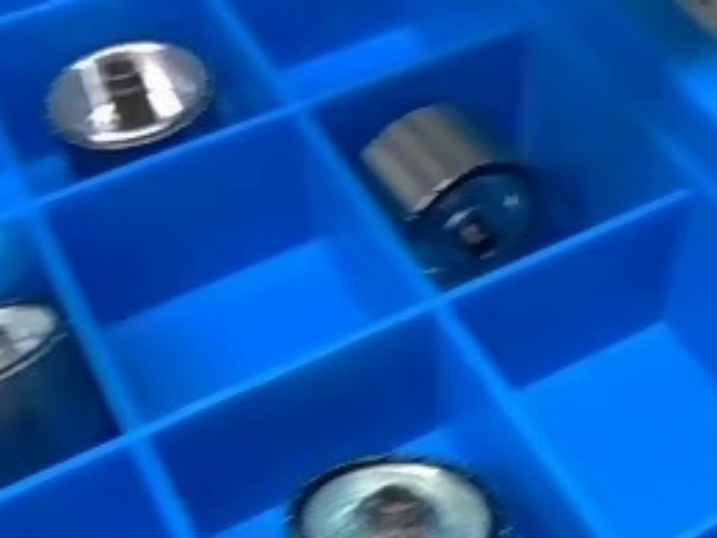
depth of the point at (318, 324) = 226mm
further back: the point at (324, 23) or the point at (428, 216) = the point at (324, 23)
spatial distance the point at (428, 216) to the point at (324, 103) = 32mm
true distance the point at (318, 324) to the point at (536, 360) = 46mm
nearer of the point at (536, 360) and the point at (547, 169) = the point at (536, 360)
